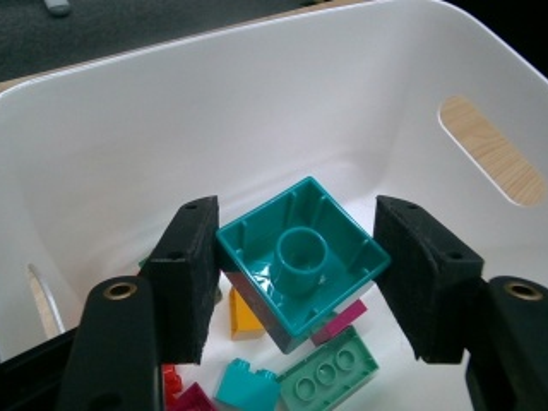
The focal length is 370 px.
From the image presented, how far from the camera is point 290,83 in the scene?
8.58 inches

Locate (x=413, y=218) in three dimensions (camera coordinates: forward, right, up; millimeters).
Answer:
(87, 32, -3)

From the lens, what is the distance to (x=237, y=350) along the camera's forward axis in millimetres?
237

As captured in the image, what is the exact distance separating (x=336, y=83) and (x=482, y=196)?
0.397 feet

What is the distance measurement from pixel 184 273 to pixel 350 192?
0.26 metres

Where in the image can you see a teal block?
(302, 261)

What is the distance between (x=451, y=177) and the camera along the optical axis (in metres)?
0.26

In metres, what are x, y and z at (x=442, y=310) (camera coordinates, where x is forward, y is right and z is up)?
(0.074, 0.033, -0.021)

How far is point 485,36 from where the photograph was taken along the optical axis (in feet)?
0.69

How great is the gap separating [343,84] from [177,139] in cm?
11.8

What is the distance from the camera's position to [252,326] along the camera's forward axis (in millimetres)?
216

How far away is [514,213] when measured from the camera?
0.23 meters

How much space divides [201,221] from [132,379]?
43 millimetres

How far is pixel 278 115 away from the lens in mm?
238

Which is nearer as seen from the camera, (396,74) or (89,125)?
(89,125)

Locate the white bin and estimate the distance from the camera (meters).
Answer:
(110, 129), 0.169 meters

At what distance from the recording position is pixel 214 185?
26.5cm

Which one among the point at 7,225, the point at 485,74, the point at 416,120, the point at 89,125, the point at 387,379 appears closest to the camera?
the point at 7,225

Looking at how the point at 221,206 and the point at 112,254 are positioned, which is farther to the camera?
the point at 221,206
